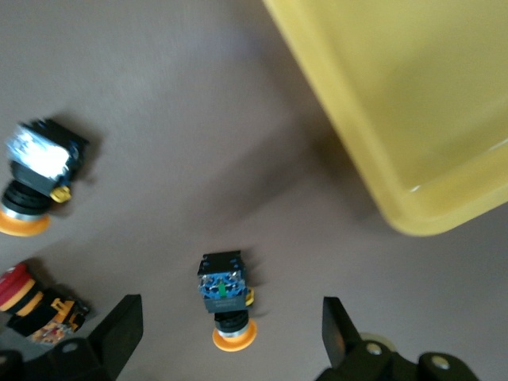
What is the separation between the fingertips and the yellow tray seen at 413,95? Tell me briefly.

Close to 7.0 inches.

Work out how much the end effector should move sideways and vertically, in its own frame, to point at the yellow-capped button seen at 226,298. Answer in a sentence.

Shift 0.4 inches left and 1.2 inches down.

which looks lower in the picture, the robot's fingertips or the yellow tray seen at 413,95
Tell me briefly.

The robot's fingertips are lower in the picture.

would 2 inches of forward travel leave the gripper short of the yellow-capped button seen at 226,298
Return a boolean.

true

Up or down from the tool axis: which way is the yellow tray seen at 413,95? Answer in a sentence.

Shift up.

